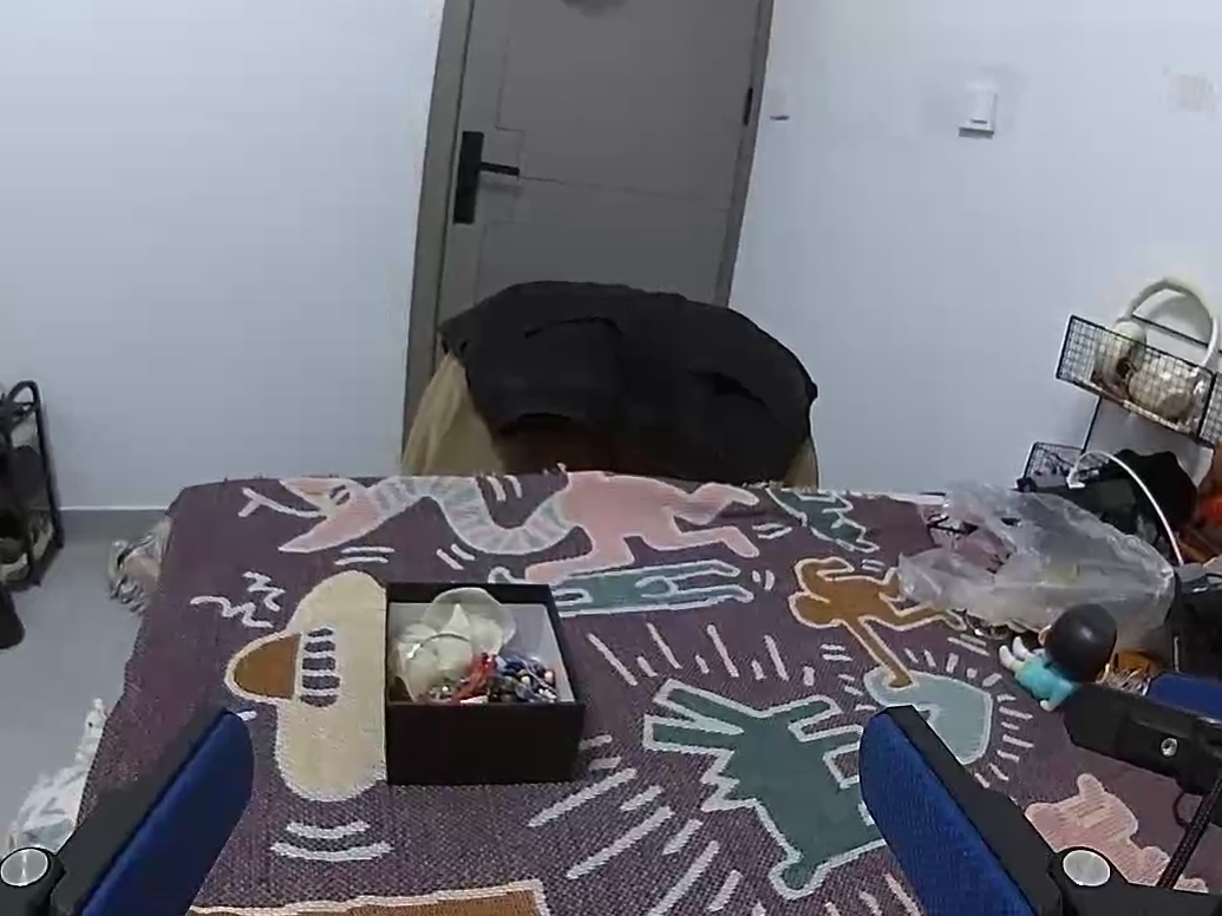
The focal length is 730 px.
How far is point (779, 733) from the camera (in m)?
0.43
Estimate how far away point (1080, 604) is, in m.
0.49
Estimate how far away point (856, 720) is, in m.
0.45
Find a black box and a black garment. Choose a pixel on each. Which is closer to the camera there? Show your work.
Black box: pixel (502, 740), depth: about 36.0 cm
Black garment: pixel (693, 394), depth: about 89.0 cm
Comparison: 36.0 < 89.0
Closer to the camera: black box
